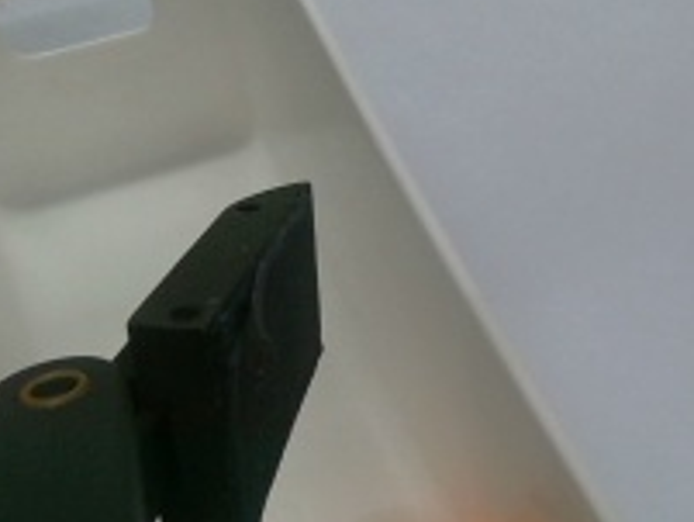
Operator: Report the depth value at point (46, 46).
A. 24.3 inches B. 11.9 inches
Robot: B
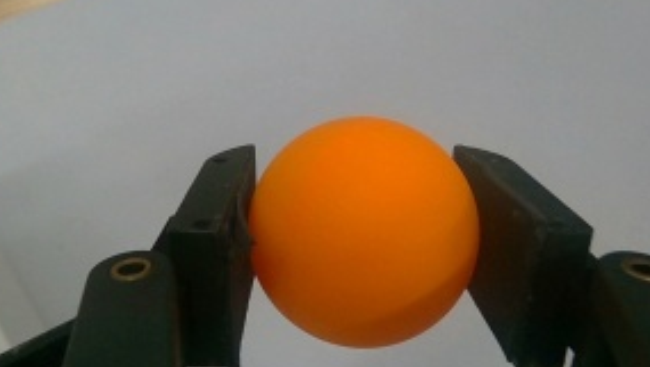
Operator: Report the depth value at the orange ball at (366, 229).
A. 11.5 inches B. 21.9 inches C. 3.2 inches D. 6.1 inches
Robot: C
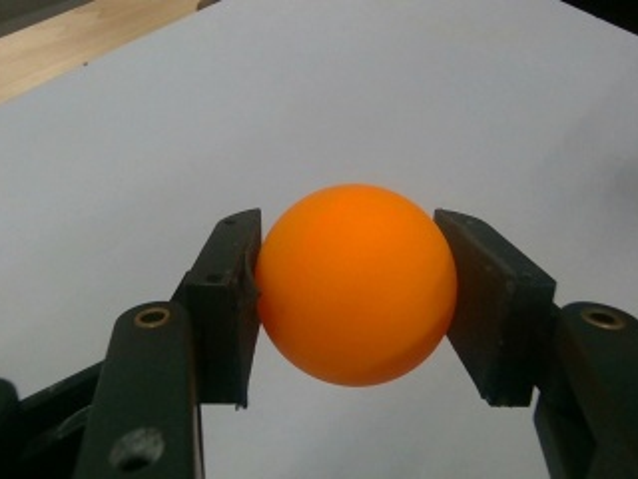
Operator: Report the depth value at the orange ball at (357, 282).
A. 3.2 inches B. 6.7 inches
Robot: A
